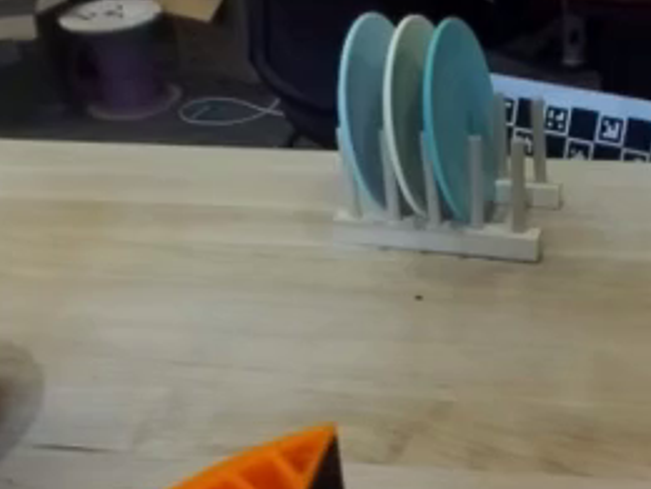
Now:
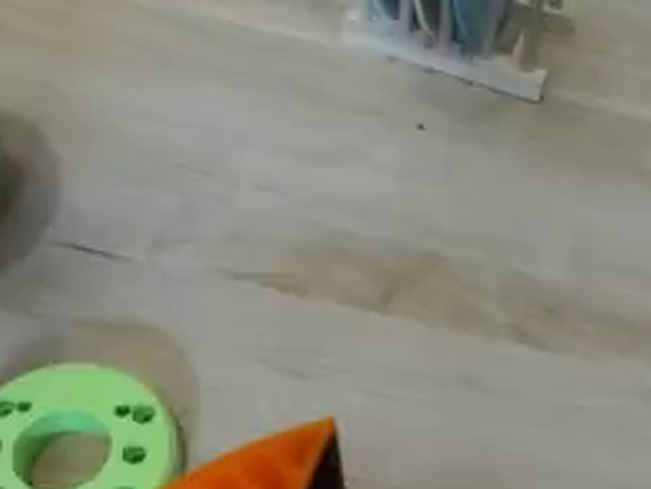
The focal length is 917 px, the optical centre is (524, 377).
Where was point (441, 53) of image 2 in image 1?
[433, 231]
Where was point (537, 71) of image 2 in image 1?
[530, 230]
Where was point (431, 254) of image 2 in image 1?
[441, 403]
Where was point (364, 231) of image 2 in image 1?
[366, 392]
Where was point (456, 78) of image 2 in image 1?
[451, 254]
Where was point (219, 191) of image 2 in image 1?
[209, 378]
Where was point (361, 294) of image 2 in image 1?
[366, 450]
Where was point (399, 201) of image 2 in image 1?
[401, 361]
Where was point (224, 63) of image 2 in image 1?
[216, 274]
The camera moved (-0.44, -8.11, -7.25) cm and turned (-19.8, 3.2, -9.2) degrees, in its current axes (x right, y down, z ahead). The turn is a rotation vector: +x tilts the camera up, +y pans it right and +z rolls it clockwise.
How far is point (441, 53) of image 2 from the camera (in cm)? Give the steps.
Same point in image 1: (433, 231)
Lens distortion: small
With the camera's turn undone = (433, 231) rotated by (19.8, -3.2, 9.2) degrees = (421, -149)
Disparity in y = -149 − 53 = -202 px
Pixels from centre = -149 − 377 = -526 px
Depth = (focal length × move down − pixels from centre × move ahead) ÷ disparity = (917 × (-8.11) − (-526) × (-7.25)) ÷ (-202) = (-7436.87 − 3813.5) ÷ (-202) = -11250.37 ÷ (-202) = 55.7 cm
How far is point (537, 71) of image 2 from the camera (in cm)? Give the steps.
Same point in image 1: (530, 230)
Lens distortion: small
With the camera's turn undone = (530, 230) rotated by (19.8, -3.2, 9.2) degrees = (530, -129)
Disparity in y = -129 − 71 = -200 px
Pixels from centre = -129 − 377 = -506 px
Depth = (focal length × move down − pixels from centre × move ahead) ÷ disparity = (917 × (-8.11) − (-506) × (-7.25)) ÷ (-200) = (-7436.87 − 3668.5) ÷ (-200) = -11105.37 ÷ (-200) = 55.5 cm
